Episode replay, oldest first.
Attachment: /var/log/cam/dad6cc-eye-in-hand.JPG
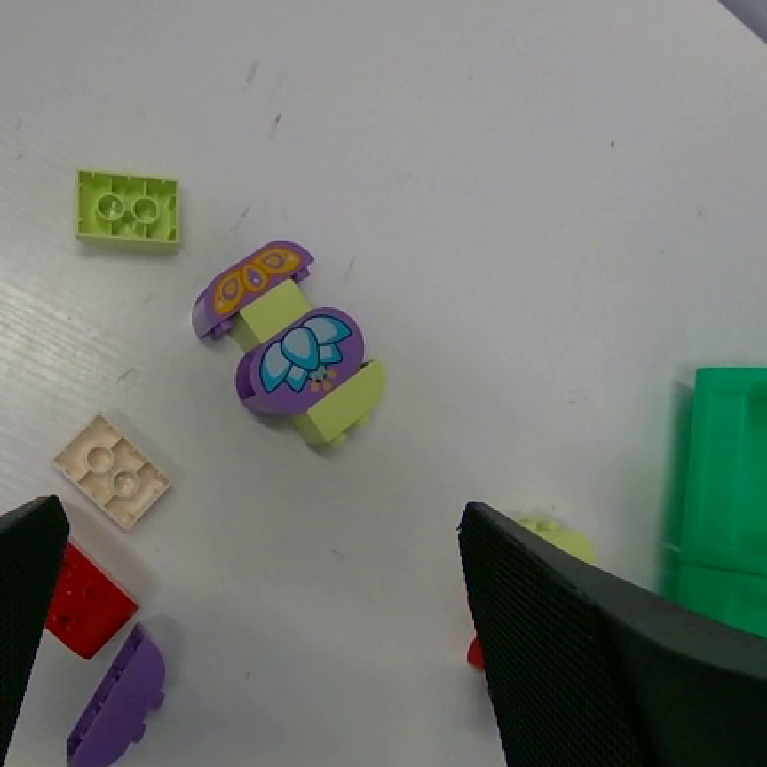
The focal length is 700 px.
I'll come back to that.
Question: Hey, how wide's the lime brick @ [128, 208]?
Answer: 31 mm.

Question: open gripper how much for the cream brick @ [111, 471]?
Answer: 31 mm.

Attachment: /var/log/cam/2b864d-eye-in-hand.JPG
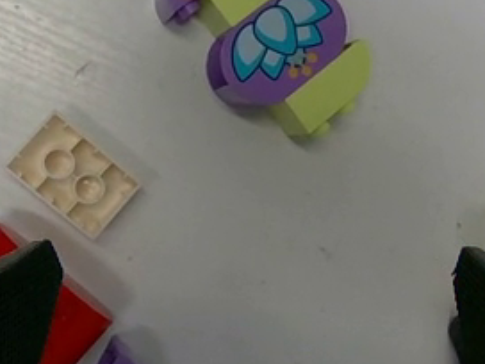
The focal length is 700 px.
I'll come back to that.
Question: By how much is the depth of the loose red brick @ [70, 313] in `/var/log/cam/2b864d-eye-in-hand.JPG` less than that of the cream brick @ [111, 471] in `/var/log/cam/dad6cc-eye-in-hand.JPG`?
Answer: 48 mm.

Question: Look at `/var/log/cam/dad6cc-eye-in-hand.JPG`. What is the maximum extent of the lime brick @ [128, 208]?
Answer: 47 mm.

